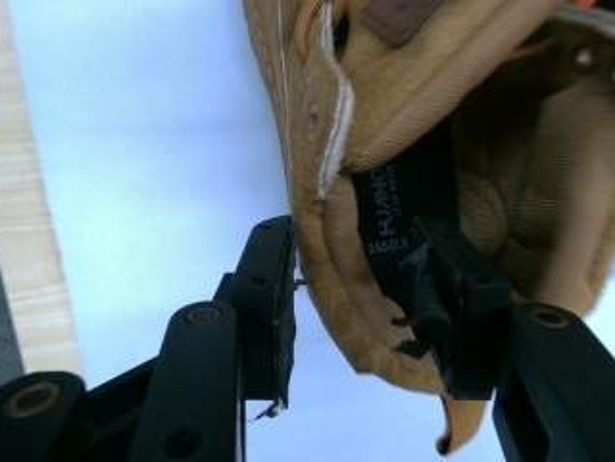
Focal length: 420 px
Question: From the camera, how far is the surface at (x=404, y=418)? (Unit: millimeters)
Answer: About 276 mm.

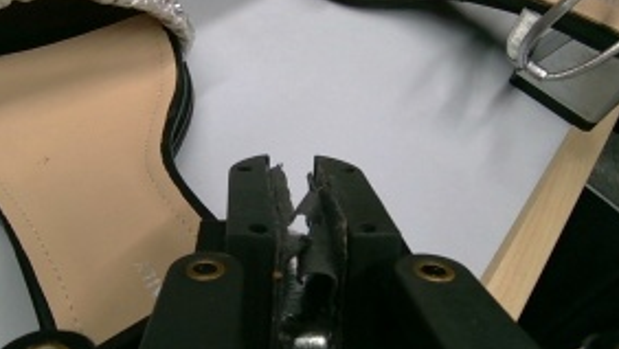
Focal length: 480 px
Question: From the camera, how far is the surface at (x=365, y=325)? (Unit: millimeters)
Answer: About 82 mm.

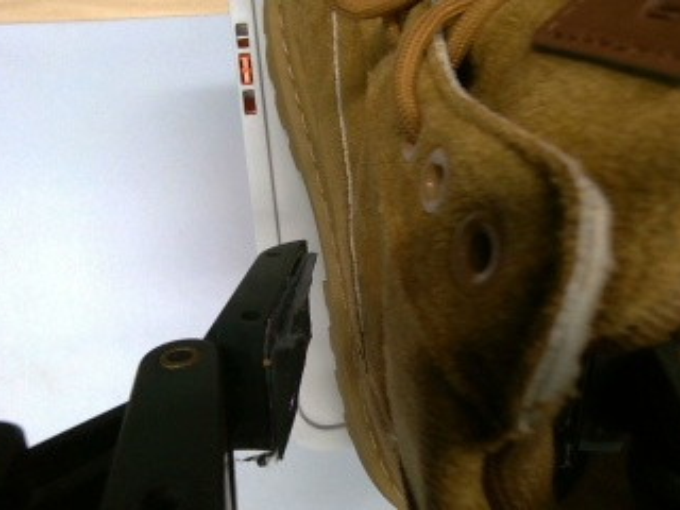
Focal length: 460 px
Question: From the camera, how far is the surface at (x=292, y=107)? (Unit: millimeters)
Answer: About 163 mm.

